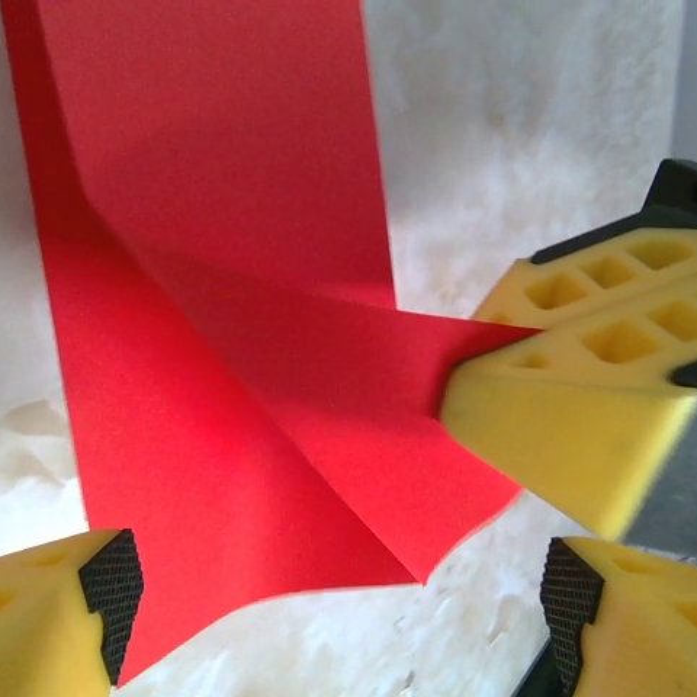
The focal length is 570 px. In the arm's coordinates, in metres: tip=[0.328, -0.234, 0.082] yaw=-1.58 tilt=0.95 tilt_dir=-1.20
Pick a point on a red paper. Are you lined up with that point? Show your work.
Red paper: pixel (235, 122)
Going straight down, the gripper lands at: (116, 470)
Gap right in the image ≈ 0.035 m
Gap up in the image ≈ 0.085 m
Image right, in the arm's axes = (cos(yaw), sin(yaw)) = (cos(-1.58), sin(-1.58)) = (-0.009, -1.000)
Image up, in the arm's axes = (-sin(yaw), cos(yaw)) = (1.000, -0.009)
Move = gap right × image right + gap up × image up = 0.035 × (-0.009, -1.000) + 0.085 × (1.000, -0.009) = (0.085, -0.036) m
Goal = tip + move = (0.328, -0.234) + (0.085, -0.036) = (0.413, -0.270) m
Length of the move = √(0.085² + (-0.036)²) = 0.092 m
Lined up (within 0.02 m)? 0.092 ≥ 0.02, so no
